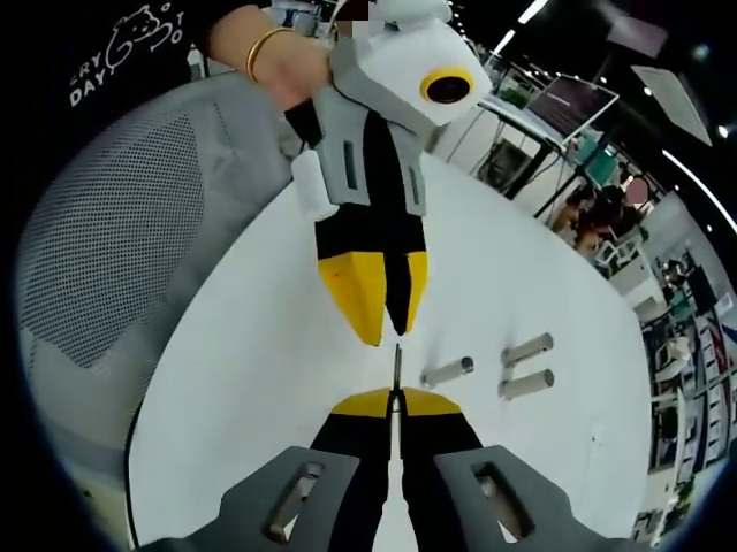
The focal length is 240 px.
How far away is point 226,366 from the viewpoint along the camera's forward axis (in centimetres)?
16.0

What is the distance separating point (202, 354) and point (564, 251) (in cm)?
68.6

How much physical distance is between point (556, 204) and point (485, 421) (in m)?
2.130

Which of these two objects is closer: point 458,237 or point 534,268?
point 458,237

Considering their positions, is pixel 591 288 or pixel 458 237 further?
pixel 591 288

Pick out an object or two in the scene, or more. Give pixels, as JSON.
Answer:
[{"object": "cotter pin", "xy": [397, 366]}, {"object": "grey mesh chair", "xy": [128, 265]}]

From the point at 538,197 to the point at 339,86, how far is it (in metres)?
2.139

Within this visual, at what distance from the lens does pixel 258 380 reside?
0.165 meters

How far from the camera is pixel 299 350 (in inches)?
7.51

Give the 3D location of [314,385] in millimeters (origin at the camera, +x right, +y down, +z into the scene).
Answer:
(-56, 85, 179)

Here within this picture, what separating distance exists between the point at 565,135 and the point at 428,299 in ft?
1.793

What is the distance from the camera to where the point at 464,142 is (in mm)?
1630

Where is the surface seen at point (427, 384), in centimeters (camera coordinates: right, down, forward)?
(4.0, 9.5, 20.6)

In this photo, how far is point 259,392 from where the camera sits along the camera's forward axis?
0.160 m

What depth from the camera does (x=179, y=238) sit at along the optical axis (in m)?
0.190

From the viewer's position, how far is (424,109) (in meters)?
0.109

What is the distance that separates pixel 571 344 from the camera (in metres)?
0.312
